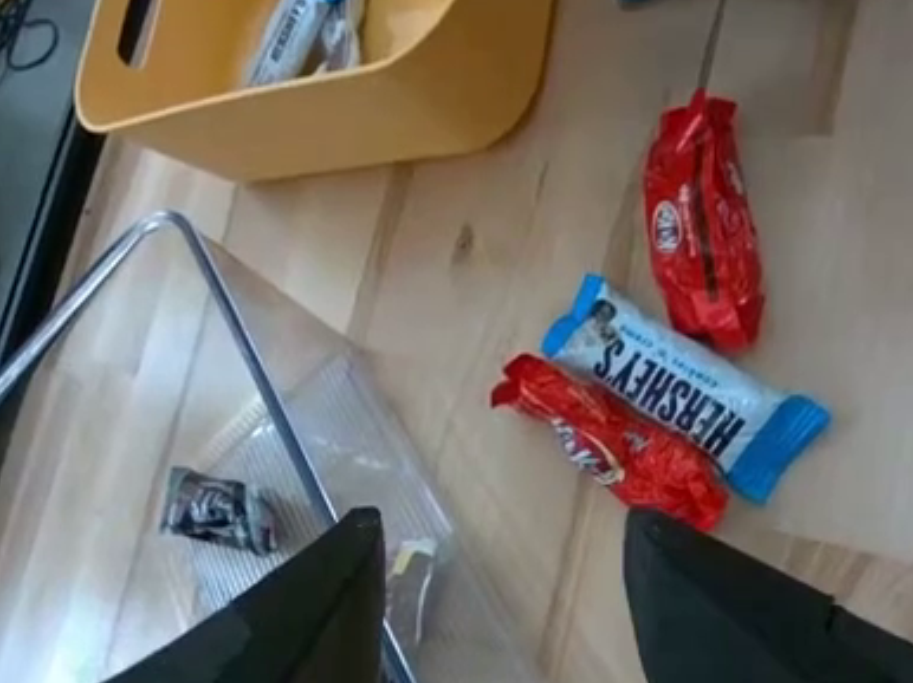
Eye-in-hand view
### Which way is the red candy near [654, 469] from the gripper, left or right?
Right

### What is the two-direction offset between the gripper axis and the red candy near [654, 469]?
Right by 5.5 cm, down by 4.2 cm

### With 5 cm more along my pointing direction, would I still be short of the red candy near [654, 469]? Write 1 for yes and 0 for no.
1

